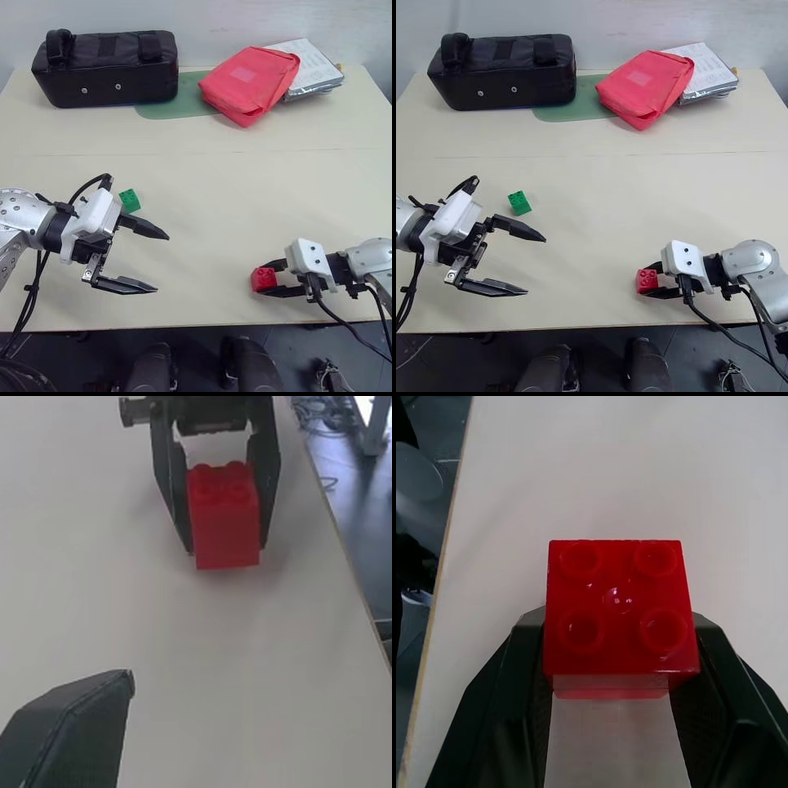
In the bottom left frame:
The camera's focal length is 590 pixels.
Query: Please report the distance between the lens and the red cube at (223, 515). Answer in cm.
Result: Somewhere near 25.9 centimeters.
Query: Is the surface at (388, 762) more remote from the camera than the surface at (168, 448)? Reply YES or NO.
Result: NO
Query: Is the surface at (354, 723) or the surface at (153, 398) the nearer one?
Result: Looks like the surface at (354, 723).
Query: How far is the surface at (143, 584) away from the red cube at (223, 515) (cm)?
Result: I get 4.8 centimeters.
Query: Compare the depth of the surface at (303, 509) and the surface at (34, 784). Which is farther?
Result: The surface at (303, 509) is the farther one.
Query: Compute the depth of the surface at (143, 584) in camera coordinates. Answer in cm.
Result: Maybe 27.3 centimeters.
Query: I'm wondering how far the surface at (34, 784) is from the surface at (168, 448). Answer in cm.
Result: My estimate is 22.5 centimeters.
